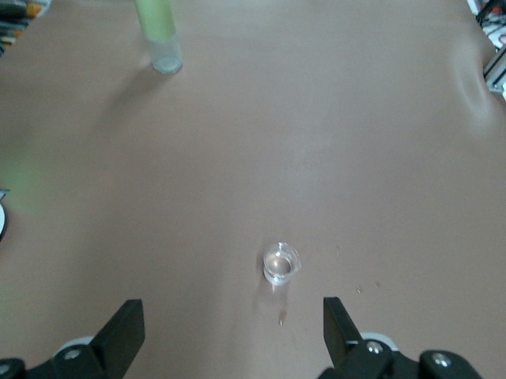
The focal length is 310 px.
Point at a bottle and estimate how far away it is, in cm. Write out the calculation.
Location: (153, 12)
Opposite edges: (146, 39), (176, 31)
Size in pixels = sqrt((176 - 146)^2 + (39 - 31)^2) = 31 px
Physical size: about 6.5 cm
Depth = focal length * physical size / size in pixels = 310 * 6.5 / 31 = 65.0 cm
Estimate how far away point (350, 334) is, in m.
0.12
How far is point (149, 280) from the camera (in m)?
0.48
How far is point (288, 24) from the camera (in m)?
0.83
